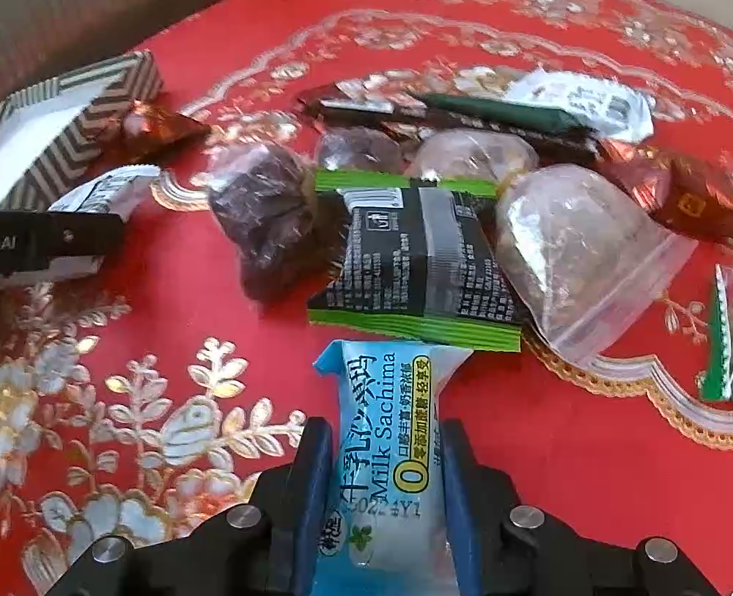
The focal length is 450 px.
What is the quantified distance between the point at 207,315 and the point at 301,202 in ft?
0.19

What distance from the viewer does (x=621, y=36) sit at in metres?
0.31

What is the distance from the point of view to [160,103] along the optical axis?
294 millimetres

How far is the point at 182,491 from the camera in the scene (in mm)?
128

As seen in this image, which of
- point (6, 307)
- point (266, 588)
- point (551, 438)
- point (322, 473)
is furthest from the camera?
point (6, 307)

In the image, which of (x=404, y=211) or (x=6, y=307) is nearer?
(x=404, y=211)

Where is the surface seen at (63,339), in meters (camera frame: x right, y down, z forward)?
(-0.138, 0.016, 0.171)

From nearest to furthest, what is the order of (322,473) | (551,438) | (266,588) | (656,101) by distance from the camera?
1. (266,588)
2. (322,473)
3. (551,438)
4. (656,101)

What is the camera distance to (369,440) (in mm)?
102

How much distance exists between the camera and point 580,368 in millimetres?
138

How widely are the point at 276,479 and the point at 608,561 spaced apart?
67 millimetres

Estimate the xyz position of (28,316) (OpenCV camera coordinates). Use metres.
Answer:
(-0.173, 0.006, 0.183)

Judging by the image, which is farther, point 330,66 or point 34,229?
point 330,66

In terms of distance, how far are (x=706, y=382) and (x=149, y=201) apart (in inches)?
10.45

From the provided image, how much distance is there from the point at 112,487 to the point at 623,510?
0.17m

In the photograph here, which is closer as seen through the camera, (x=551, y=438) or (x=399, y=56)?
(x=551, y=438)

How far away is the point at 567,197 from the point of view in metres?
0.13

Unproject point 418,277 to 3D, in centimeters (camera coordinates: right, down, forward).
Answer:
(1.4, -0.6, 12.3)

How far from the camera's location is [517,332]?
0.420ft

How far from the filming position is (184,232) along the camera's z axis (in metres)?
0.20

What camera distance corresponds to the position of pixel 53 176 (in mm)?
221

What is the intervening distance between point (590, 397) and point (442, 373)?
0.190 feet

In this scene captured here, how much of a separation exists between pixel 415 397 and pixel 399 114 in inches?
5.49
